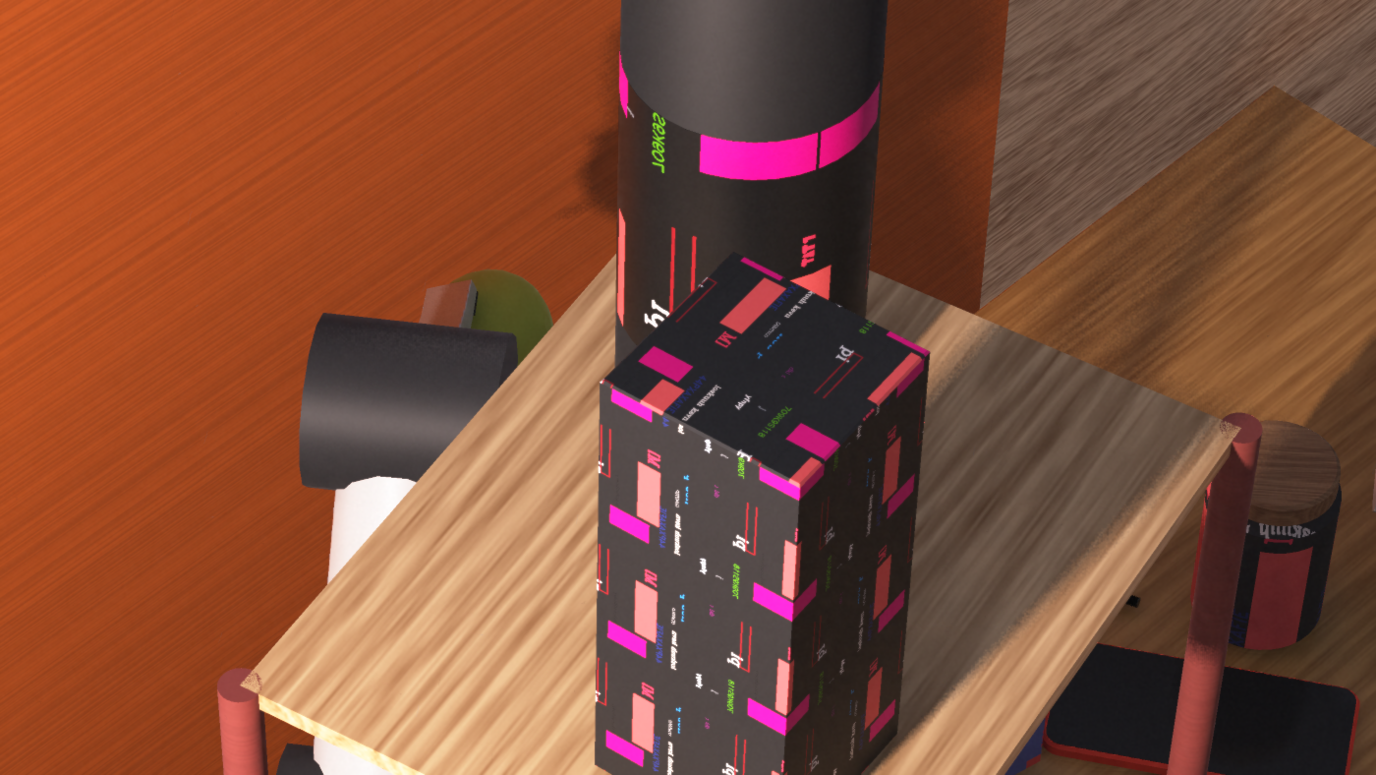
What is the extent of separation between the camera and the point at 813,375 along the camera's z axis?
4.638ft

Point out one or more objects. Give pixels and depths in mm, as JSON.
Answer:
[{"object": "box", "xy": [756, 534], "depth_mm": 1409}, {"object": "phone", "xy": [1249, 725], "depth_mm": 2350}]

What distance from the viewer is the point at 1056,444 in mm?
1648

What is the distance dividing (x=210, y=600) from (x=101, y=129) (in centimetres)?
37.9

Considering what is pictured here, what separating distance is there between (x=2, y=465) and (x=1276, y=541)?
635 mm

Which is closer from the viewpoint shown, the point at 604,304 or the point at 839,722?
the point at 839,722

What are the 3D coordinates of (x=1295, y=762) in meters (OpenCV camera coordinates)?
(0.304, 0.187, 2.334)

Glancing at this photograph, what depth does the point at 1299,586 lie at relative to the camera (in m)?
2.358

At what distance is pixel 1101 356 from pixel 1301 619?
0.745 ft

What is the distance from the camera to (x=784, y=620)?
4.682ft

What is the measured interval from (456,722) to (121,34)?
2.418 ft

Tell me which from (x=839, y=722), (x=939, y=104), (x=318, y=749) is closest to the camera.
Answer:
(x=839, y=722)

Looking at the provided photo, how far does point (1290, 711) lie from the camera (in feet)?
7.732

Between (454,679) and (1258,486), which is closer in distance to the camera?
(454,679)

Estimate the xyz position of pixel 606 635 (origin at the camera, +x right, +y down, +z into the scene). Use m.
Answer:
(-0.026, 0.079, 1.491)

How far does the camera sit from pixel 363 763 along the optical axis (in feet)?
6.788

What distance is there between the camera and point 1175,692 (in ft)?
7.754

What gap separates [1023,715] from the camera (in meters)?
1.561
